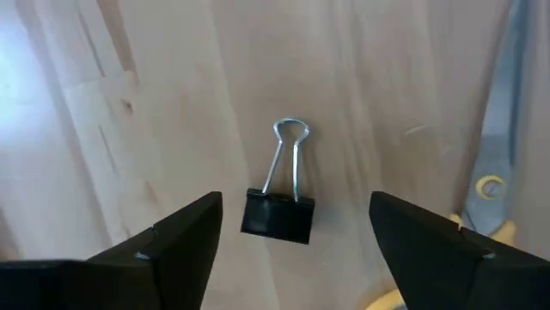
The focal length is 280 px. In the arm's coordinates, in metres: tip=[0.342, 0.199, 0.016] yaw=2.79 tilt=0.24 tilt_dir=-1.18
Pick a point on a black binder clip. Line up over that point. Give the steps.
Black binder clip: pixel (278, 218)
Where the gripper would land: (306, 187)
Offset right in the image ≈ -0.014 m
Offset up in the image ≈ -0.015 m
Image right, in the arm's axes = (cos(yaw), sin(yaw)) = (cos(2.79), sin(2.79)) = (-0.939, 0.344)
Image up, in the arm's axes = (-sin(yaw), cos(yaw)) = (-0.344, -0.939)
Move = offset right · image right + offset up · image up = -0.014 · (-0.939, 0.344) + (-0.015) · (-0.344, -0.939) = (0.018, 0.009) m
Goal = tip + move = (0.342, 0.199) + (0.018, 0.009) = (0.360, 0.208) m
Distance to move = √(0.018² + 0.009²) = 0.02012 m
Lined up to begin with (within 0.02 m)? 0.02012 ≥ 0.02, so no
